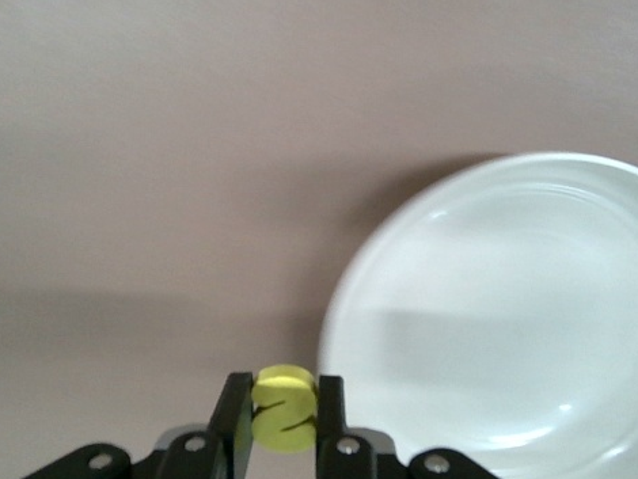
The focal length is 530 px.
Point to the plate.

x=564, y=323

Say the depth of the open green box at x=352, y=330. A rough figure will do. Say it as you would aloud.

open green box not visible

